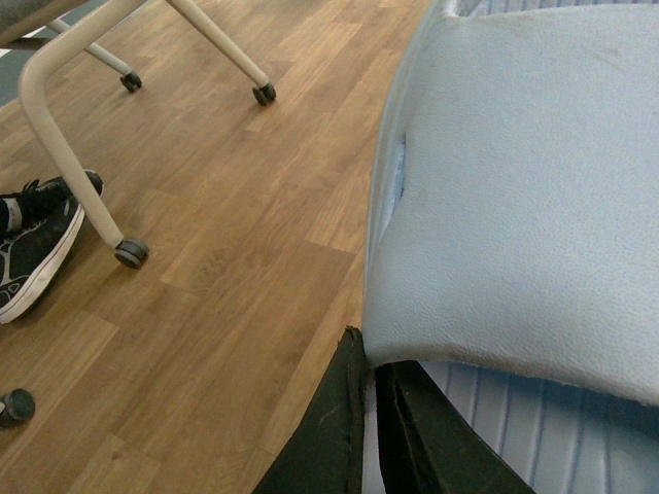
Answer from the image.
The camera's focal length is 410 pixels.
Seen from the camera, the spot at (99, 155) lies at a depth of 1.00 m.
Taking depth into account, the spot at (151, 188) and the black sneaker at pixel (36, 242) are 0.24 m apart.
In this image, the depth of the spot at (581, 128) is roughly 0.07 m.
Straight-line distance, the spot at (418, 331) to the spot at (581, 128): 0.05 m.
From the spot at (587, 28) to the spot at (444, 105) it is 0.03 m.
Of the spot at (587, 28) and the black sneaker at pixel (36, 242), the one farther from the camera is the black sneaker at pixel (36, 242).
From the spot at (99, 155) to the spot at (369, 413) it is 1.12 m.
